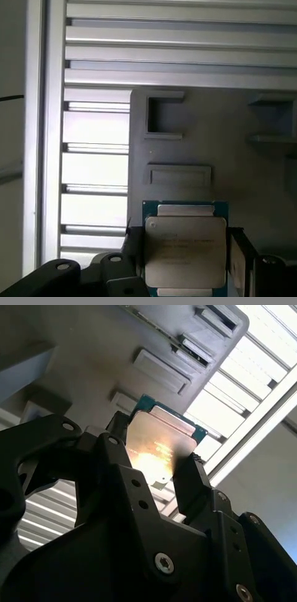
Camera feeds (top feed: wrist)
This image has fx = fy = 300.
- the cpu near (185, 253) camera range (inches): 6.0
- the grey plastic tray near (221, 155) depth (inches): 10.8
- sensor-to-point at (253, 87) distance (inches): 10.8
